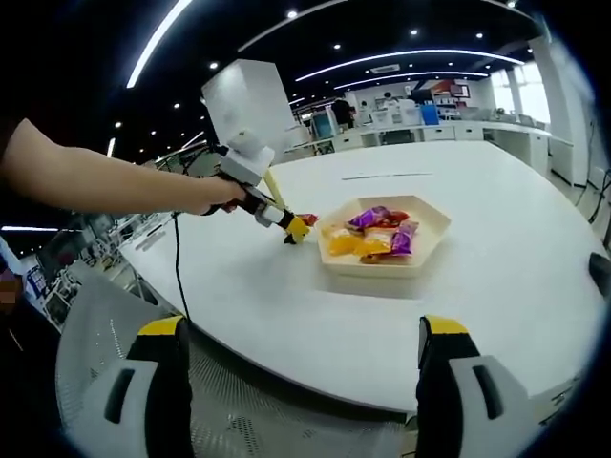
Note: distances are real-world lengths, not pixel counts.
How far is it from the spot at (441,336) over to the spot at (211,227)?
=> 66.7 centimetres
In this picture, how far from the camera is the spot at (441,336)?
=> 7.0 centimetres
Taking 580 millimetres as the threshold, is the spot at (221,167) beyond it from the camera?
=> nope
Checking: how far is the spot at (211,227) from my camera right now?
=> 62.0 centimetres
